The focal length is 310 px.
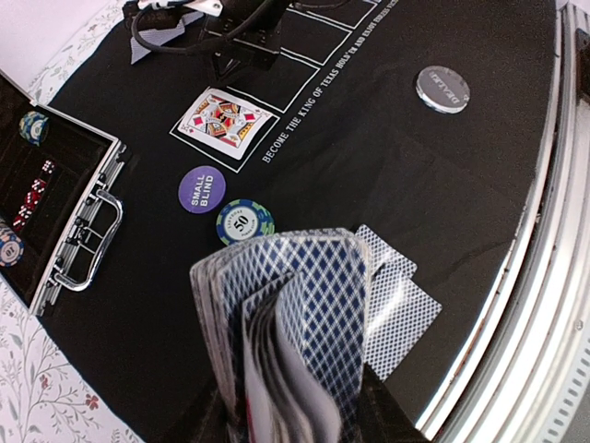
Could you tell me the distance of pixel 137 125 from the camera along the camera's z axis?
12.39 inches

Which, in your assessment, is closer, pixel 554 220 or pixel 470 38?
pixel 554 220

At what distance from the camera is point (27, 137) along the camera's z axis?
0.973 ft

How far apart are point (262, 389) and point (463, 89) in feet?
1.126

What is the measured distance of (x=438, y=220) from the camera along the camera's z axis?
0.838 feet

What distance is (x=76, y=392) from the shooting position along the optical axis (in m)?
0.235

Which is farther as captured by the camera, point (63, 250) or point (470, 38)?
point (470, 38)

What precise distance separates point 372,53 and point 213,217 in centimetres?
24.8

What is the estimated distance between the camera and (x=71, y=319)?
0.842 feet

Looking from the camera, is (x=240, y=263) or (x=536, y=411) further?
(x=536, y=411)

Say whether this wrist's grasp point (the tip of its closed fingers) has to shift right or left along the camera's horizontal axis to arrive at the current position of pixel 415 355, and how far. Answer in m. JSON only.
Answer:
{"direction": "right", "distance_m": 0.099}

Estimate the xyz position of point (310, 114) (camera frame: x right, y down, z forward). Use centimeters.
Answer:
(1.7, -10.0, 29.6)

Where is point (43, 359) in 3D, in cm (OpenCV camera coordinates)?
(-27.5, 15.6, 24.7)

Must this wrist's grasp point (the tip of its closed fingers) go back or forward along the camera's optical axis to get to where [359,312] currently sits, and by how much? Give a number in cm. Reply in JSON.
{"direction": "back", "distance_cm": 1.9}

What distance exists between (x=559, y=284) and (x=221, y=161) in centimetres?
35.4

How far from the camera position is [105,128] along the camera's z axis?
1.049 ft

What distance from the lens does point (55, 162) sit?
0.974 ft

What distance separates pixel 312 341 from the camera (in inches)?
2.96

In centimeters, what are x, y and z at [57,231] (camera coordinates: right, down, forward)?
(-22.8, 1.3, 24.6)

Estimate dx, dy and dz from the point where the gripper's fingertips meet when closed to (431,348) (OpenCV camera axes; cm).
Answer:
(11.3, 5.5, 13.1)

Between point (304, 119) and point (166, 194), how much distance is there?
0.498ft

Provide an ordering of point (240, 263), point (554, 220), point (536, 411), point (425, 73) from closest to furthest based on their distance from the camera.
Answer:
1. point (240, 263)
2. point (536, 411)
3. point (554, 220)
4. point (425, 73)

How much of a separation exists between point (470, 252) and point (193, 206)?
252 millimetres

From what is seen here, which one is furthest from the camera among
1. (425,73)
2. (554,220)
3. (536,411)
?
(425,73)

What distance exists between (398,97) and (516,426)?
1.131 ft

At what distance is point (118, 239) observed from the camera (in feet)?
0.907

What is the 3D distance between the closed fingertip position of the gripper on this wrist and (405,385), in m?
0.175
